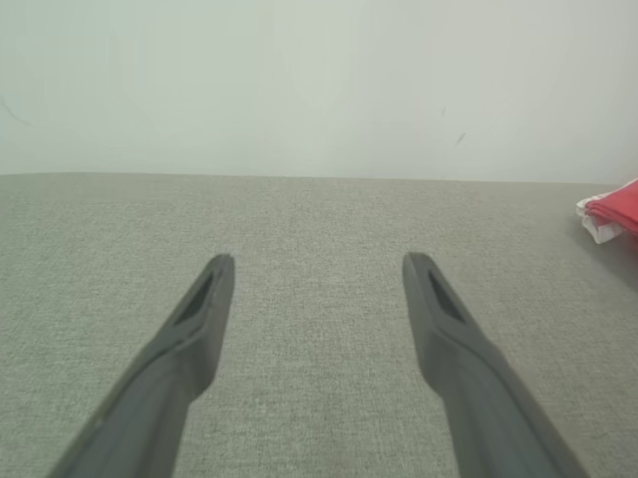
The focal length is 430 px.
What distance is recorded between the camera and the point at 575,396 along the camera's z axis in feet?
0.67

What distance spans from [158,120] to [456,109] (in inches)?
15.63

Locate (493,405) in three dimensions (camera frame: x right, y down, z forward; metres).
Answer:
(0.029, 0.028, 0.068)

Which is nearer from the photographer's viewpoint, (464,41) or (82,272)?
(82,272)

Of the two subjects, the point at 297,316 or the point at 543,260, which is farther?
the point at 543,260

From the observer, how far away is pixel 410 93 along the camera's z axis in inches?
22.05

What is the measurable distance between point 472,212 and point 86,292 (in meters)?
0.30

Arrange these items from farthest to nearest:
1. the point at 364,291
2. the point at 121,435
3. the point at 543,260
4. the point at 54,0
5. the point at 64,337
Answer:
the point at 54,0
the point at 543,260
the point at 364,291
the point at 64,337
the point at 121,435

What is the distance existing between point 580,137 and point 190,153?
557 mm

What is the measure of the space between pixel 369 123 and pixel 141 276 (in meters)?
0.40

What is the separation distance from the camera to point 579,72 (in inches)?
22.23

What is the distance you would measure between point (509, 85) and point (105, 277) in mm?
545

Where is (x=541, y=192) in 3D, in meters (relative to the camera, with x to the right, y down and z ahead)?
(0.228, -0.048, 0.430)

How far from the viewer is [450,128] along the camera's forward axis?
1.929 feet

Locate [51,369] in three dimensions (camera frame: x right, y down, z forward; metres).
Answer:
(-0.131, 0.064, 0.199)

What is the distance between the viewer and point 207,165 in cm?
57.8

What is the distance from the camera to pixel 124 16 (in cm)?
48.7

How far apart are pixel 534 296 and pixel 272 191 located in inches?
9.12

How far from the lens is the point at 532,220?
359 mm

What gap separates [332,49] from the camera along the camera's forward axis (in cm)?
52.6

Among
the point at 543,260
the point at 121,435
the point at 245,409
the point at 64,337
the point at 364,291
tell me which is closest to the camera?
the point at 121,435

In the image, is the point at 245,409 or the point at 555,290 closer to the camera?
the point at 245,409

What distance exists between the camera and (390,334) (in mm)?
229
